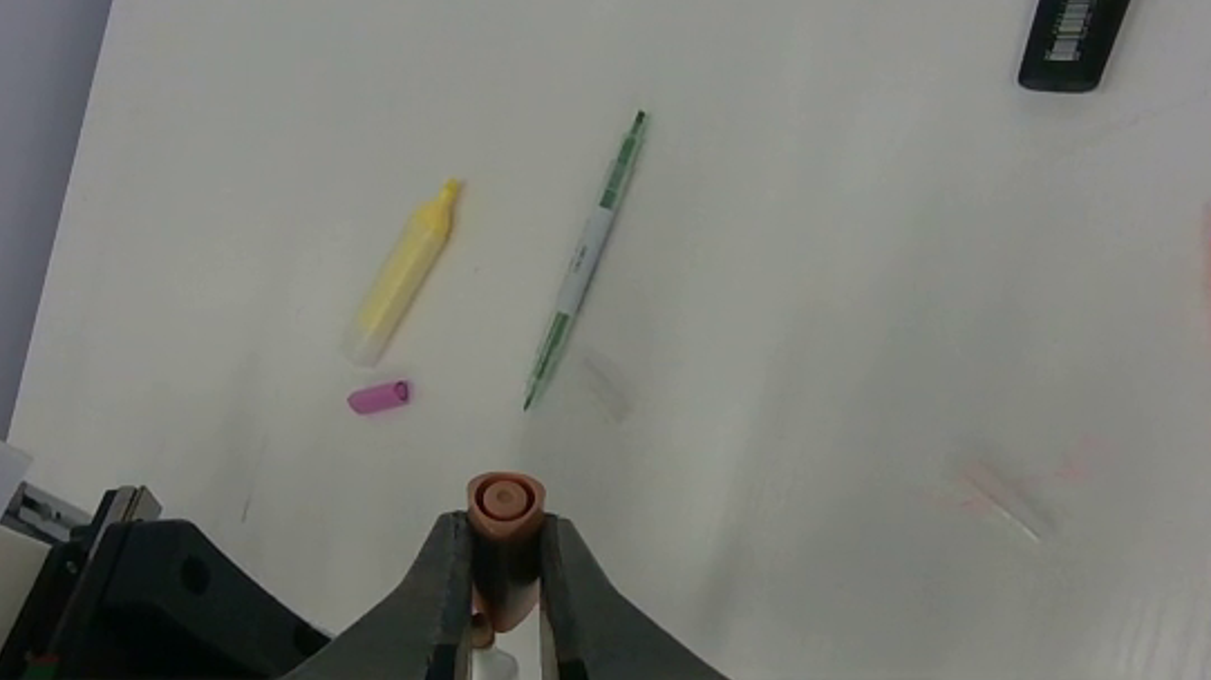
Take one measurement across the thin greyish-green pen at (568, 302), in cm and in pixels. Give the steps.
Actual span ≈ 13.7 cm
Edges: (527, 409), (643, 113)
Span in pixels = sqrt((643 - 527)^2 + (409 - 113)^2) = 318 px
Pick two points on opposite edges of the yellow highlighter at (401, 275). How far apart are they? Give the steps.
Actual span ≈ 10.3 cm
Edges: (354, 362), (455, 180)
Span in pixels = sqrt((455 - 354)^2 + (362 - 180)^2) = 208 px
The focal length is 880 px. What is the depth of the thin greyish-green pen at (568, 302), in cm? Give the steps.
Depth = focal length * actual span / span in pixels = 880 * 13.7 / 318 = 37.9 cm
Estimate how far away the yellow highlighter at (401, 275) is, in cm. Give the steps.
Depth = focal length * actual span / span in pixels = 880 * 10.3 / 208 = 43.6 cm
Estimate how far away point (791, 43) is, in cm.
34.5
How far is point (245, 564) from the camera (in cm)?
48.3
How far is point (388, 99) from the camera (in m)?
0.466
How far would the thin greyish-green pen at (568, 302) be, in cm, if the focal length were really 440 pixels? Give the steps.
Depth = focal length * actual span / span in pixels = 440 * 13.7 / 318 = 19.0 cm
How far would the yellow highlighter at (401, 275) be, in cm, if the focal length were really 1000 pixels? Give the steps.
Depth = focal length * actual span / span in pixels = 1000 * 10.3 / 208 = 49.5 cm
